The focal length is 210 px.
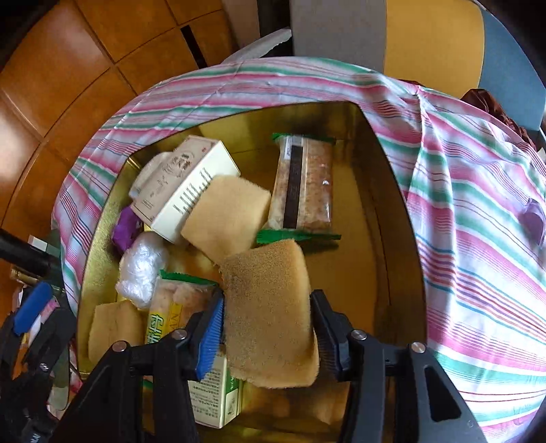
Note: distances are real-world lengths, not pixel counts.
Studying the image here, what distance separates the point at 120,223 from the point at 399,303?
0.25m

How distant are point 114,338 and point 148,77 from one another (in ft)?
3.17

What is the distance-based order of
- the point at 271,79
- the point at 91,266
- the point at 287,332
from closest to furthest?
the point at 287,332
the point at 91,266
the point at 271,79

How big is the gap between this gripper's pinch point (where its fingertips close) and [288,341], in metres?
0.04

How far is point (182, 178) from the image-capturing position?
0.16 m

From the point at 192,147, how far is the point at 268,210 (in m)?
0.09

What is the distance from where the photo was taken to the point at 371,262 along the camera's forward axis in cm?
14.7

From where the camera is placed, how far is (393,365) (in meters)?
0.06

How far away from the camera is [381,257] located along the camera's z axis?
0.476ft

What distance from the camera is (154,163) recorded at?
19.3cm

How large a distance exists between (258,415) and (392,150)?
275 mm

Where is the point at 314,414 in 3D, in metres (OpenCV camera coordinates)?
(0.034, 0.132, 0.112)

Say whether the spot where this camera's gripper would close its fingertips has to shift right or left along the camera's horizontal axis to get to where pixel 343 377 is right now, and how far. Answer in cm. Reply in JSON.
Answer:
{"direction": "right", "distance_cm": 2.6}

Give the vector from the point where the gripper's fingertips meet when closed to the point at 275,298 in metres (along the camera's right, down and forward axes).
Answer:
(0.002, -0.007, -0.030)

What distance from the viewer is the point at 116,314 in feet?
0.47

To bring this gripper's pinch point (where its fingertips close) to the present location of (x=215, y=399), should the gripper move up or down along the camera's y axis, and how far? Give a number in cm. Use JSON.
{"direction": "down", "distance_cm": 6.1}

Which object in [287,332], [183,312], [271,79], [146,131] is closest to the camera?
[287,332]

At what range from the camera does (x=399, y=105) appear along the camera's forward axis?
0.19m

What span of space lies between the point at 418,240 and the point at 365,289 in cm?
6.2

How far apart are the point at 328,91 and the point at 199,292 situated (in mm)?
306

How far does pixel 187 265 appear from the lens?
0.594 feet

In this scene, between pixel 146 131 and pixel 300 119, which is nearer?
pixel 300 119

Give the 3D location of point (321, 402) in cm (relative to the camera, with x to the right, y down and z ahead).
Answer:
(3.9, 12.2, 11.6)

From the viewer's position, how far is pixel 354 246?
0.15 m

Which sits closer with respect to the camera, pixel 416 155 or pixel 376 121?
pixel 416 155

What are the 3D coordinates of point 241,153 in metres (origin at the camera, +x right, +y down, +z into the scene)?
(-0.031, -0.095, 0.221)
